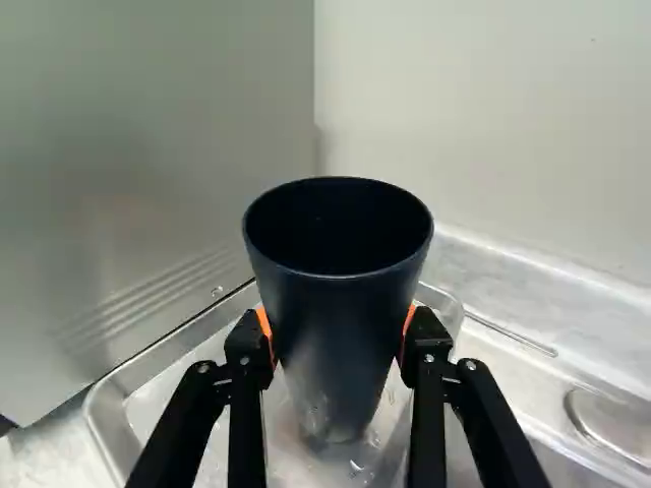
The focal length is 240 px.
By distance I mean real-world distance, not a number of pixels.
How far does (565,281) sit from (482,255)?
0.08 m

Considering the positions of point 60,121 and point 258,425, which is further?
point 60,121

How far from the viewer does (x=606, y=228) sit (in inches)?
9.34

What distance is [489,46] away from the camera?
228 millimetres

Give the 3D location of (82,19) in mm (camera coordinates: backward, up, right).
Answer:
(-120, 126, -134)

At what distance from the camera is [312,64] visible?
10.25 inches

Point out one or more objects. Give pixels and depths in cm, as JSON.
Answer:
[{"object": "tray", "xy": [111, 401], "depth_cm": 20.2}, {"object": "dark cup", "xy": [340, 291], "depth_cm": 8.2}]

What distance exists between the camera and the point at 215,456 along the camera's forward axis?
18.4 cm

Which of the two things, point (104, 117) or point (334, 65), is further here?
point (334, 65)

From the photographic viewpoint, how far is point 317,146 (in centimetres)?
39.3

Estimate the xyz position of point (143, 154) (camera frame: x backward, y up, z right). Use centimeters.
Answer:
(-16.9, 7.2, -13.4)

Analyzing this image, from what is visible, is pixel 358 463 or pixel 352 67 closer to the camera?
pixel 358 463

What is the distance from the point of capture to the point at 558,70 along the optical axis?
20.9cm

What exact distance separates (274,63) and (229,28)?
49 mm

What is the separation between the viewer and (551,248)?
0.27 meters

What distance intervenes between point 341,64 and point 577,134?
0.897 feet

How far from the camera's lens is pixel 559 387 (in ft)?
0.80

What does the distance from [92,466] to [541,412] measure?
38.5 cm
